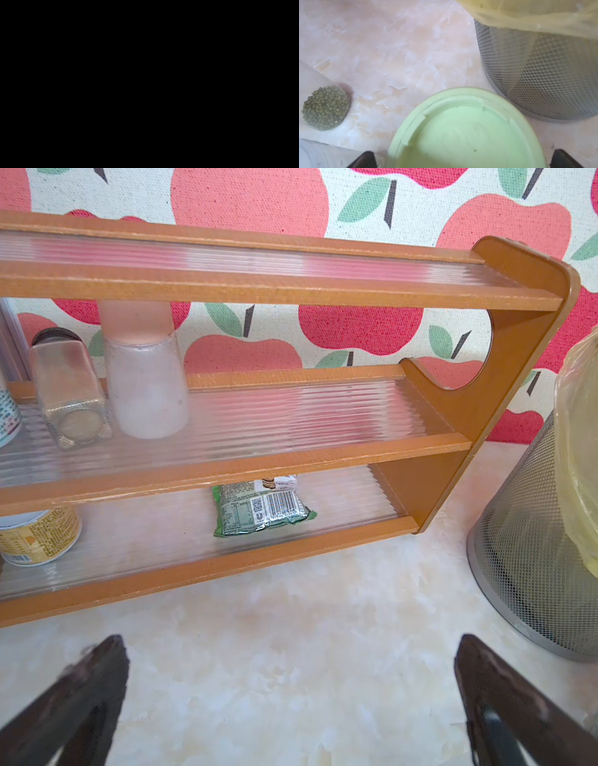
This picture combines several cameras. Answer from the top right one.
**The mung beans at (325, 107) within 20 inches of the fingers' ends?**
yep

